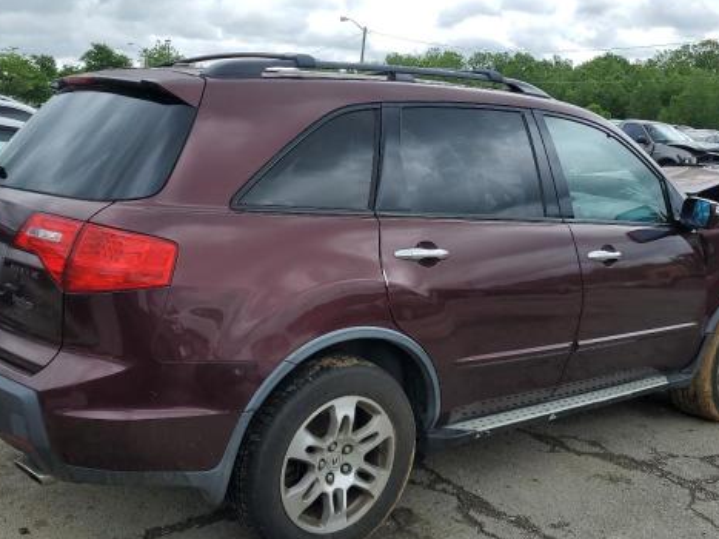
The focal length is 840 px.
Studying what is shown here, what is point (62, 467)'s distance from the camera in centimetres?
268

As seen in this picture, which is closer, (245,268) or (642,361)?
(245,268)

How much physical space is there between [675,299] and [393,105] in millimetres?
1909

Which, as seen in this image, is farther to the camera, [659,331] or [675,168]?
[675,168]

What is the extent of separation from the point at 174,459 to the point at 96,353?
1.41ft

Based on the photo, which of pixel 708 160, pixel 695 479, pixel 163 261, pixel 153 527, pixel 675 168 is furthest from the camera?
pixel 708 160

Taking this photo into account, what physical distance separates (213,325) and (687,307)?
2.73 metres

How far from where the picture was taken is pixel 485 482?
12.6ft

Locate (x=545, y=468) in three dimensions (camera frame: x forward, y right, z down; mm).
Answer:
(4048, 902, 965)

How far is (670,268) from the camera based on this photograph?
4228 mm

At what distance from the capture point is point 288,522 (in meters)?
2.94

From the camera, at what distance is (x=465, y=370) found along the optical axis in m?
3.39

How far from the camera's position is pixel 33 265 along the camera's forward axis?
2781 mm

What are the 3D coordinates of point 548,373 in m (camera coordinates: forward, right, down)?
(3.75, 0.85, 0.46)

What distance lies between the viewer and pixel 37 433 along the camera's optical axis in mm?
2644

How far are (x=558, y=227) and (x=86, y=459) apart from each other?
2196mm

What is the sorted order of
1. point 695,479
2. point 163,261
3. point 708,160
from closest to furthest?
point 163,261 < point 695,479 < point 708,160

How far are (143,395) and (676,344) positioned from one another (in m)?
2.90

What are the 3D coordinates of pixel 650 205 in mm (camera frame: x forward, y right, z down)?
(4287, 1469, -321)

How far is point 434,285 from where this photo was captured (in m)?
3.20

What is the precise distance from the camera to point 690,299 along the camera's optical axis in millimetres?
4364

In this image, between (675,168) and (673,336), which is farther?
(675,168)

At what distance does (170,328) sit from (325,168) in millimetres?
853
